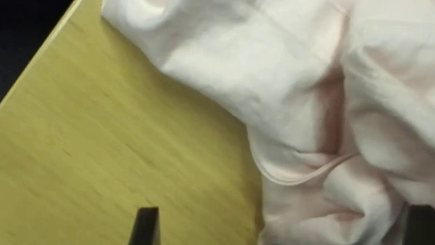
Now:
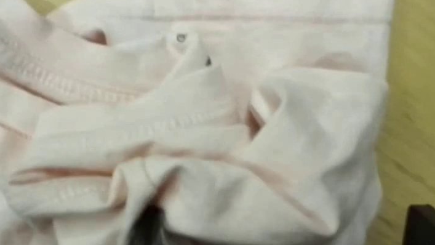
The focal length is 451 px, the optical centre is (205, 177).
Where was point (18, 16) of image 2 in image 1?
out of view
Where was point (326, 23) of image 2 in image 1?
out of view
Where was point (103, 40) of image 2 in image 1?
out of view
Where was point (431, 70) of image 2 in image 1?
out of view
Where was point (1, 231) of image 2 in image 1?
[297, 84]
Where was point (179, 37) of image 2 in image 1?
out of view
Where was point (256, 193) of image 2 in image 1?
out of view
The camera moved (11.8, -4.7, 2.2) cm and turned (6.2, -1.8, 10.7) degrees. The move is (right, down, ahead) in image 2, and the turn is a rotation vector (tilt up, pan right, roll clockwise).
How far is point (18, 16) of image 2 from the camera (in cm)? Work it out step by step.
Same point in image 1: out of view, so can't triangulate
Estimated depth ≈ 17.8 cm
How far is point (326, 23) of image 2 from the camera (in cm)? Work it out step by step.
Same point in image 1: out of view, so can't triangulate
Estimated depth ≈ 18.6 cm
